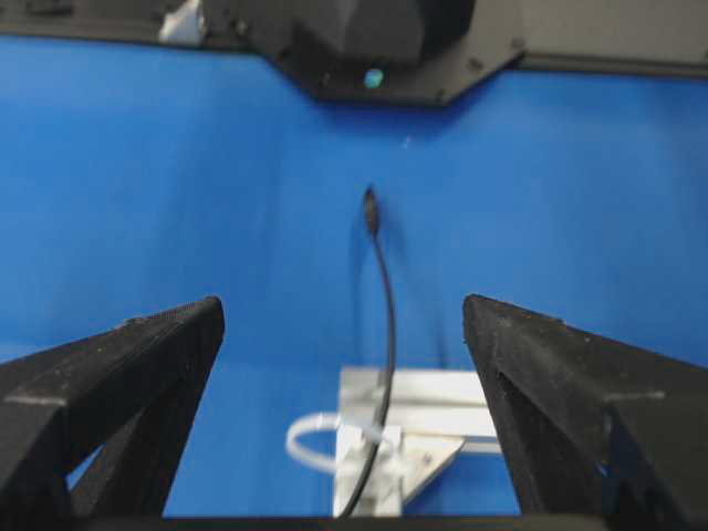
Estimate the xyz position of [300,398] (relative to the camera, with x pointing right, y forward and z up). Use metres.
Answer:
(-0.025, 0.365, -0.063)

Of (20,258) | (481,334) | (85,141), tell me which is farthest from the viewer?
(85,141)

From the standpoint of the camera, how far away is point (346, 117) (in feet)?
1.576

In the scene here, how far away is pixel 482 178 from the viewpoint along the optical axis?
0.456 metres

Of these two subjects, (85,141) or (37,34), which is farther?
(37,34)

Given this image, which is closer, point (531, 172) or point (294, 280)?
point (294, 280)

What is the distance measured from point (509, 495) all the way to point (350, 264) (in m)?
0.152

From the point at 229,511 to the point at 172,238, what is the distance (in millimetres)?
164

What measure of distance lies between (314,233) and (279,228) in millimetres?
21

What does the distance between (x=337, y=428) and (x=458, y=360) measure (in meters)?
0.085

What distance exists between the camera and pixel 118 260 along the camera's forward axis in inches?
16.06

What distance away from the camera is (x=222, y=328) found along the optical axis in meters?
0.159

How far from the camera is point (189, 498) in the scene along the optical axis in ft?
1.099

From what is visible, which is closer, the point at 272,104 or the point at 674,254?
the point at 674,254

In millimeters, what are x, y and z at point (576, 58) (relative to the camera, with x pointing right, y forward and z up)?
(165, 521, 158)

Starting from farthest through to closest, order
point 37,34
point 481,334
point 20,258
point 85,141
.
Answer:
point 37,34 → point 85,141 → point 20,258 → point 481,334

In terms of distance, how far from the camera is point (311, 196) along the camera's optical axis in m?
0.441

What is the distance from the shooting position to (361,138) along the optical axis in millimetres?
470

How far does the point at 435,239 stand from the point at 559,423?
32.6 cm

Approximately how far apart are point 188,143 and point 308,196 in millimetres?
88

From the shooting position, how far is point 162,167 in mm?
449

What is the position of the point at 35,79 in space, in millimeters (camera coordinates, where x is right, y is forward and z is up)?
(-213, 489, 134)

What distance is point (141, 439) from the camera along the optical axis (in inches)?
4.92
